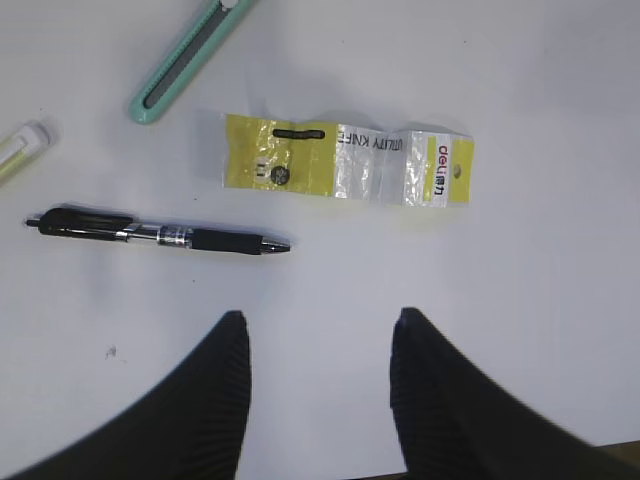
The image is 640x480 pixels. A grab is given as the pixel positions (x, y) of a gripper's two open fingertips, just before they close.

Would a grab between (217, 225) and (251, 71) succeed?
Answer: Yes

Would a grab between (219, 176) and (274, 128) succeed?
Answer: No

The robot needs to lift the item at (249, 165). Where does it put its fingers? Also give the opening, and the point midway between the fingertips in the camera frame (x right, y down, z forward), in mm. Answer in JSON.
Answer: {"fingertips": [[210, 150], [283, 155]], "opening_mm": 40, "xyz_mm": [-41, -37, 268]}

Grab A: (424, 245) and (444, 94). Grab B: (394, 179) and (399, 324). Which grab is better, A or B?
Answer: A

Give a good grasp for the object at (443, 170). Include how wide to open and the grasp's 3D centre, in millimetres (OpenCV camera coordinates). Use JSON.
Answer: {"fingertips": [[416, 243], [422, 92]], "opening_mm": 81, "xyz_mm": [53, -28, 266]}

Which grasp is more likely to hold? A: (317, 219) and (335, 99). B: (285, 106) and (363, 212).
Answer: A

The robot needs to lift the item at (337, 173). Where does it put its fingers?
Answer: [[330, 222], [336, 96]]

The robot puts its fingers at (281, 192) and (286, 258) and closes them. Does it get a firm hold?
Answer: No

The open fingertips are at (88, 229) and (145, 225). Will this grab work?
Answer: No

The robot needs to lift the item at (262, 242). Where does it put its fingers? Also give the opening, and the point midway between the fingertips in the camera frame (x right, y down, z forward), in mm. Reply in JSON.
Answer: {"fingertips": [[159, 263], [163, 204]], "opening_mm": 34, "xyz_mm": [-90, 7, 277]}

